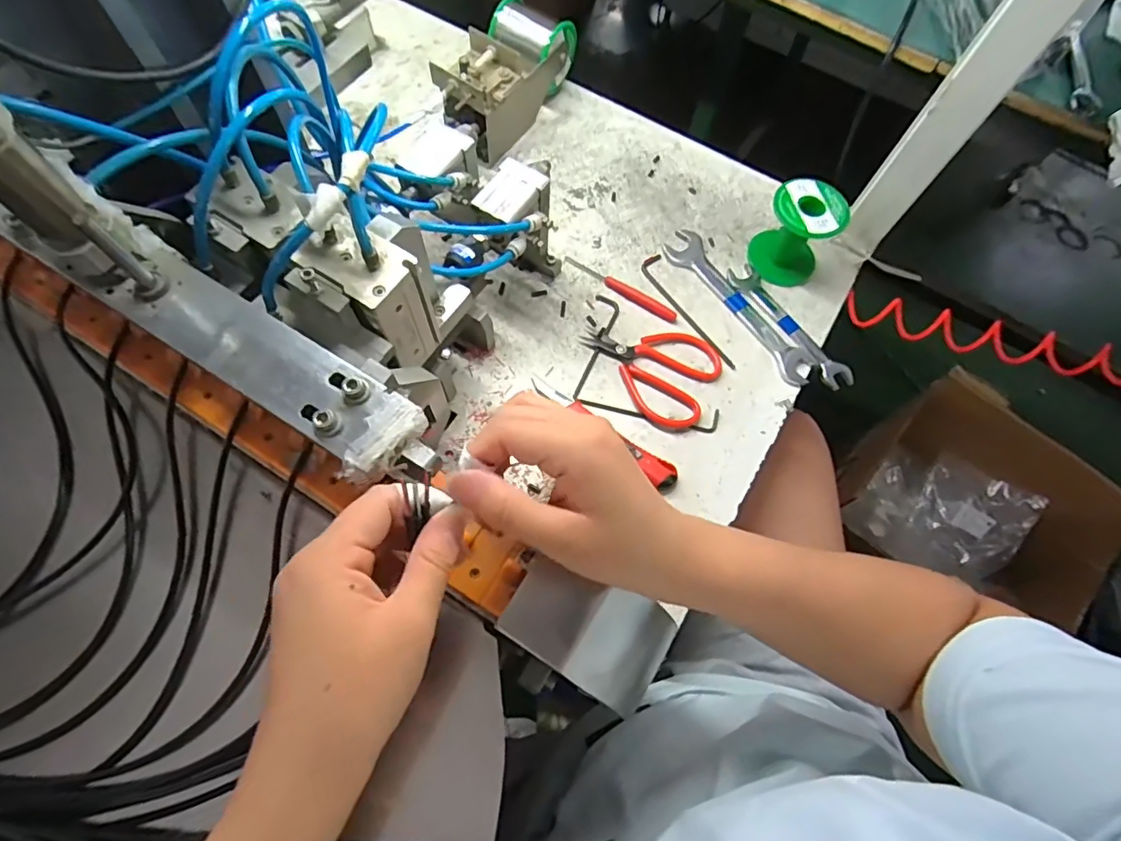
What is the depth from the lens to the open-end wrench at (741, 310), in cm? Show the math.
Edges: (675, 234), (810, 372)
Real size parallel to the image plane ≈ 18.9 cm
Size in the image = √((810 - 675)² + (372 - 234)²) = 193 px
Focal length ≈ 550 px
Depth = focal length · real size / size in the image = 550 · 18.9 / 193 = 53.9 cm
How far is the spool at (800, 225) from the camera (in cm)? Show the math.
Edges: (830, 184), (761, 278)
Real size parallel to the image plane ≈ 11.3 cm
Size in the image = √((830 - 761)² + (278 - 184)²) = 117 px
Depth = focal length · real size / size in the image = 550 · 11.3 / 117 = 53.1 cm
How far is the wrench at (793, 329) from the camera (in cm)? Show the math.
Edges: (729, 269), (845, 386)
Real size parallel to the image plane ≈ 15.9 cm
Size in the image = √((845 - 729)² + (386 - 269)²) = 165 px
Depth = focal length · real size / size in the image = 550 · 15.9 / 165 = 53.0 cm
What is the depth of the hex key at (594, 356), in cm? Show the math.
Edges: (611, 299), (574, 399)
Real size parallel to the image plane ≈ 10.0 cm
Size in the image = √((611 - 574)² + (399 - 299)²) = 107 px
Depth = focal length · real size / size in the image = 550 · 10.0 / 107 = 51.4 cm
